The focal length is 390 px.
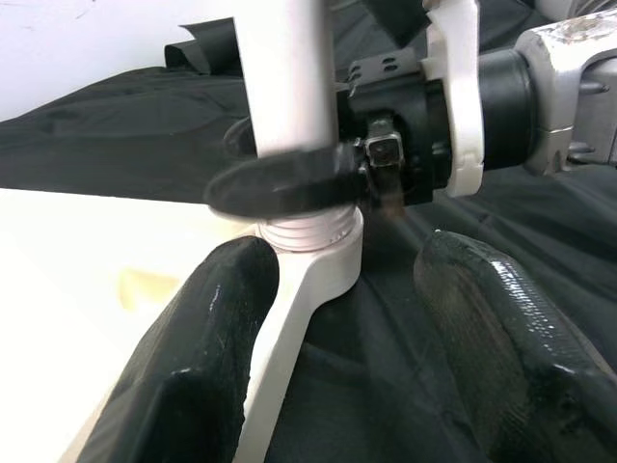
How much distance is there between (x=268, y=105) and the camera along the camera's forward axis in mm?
155

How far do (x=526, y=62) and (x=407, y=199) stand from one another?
67 mm

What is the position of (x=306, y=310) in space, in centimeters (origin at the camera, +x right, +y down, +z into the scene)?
(-0.4, 3.8, 19.6)

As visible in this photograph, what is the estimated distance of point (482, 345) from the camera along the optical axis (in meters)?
0.068

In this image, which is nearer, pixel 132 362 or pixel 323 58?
pixel 132 362

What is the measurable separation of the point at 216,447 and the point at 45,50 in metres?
0.661

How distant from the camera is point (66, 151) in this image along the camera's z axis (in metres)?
0.444

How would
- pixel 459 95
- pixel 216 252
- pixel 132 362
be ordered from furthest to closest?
1. pixel 459 95
2. pixel 216 252
3. pixel 132 362

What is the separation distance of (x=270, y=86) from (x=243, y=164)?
0.105 feet

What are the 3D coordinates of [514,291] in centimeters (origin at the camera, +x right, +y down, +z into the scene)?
(3.4, 1.0, 6.6)

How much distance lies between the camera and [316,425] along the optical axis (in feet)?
0.551

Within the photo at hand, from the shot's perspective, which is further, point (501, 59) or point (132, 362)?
point (501, 59)

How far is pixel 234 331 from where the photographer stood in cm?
6.8

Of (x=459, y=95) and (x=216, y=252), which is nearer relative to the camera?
(x=216, y=252)

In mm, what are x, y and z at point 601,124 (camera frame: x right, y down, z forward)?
(108, -41, 146)

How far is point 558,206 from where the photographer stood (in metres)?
0.256

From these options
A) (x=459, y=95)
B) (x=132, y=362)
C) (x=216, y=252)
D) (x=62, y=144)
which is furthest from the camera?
(x=62, y=144)

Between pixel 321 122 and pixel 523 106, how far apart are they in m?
0.076

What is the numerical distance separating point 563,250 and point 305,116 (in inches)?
6.90

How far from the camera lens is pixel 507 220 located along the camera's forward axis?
255 mm

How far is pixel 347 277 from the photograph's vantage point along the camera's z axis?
21.5 cm

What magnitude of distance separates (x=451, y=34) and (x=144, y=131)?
0.413 meters

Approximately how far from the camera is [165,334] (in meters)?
0.062
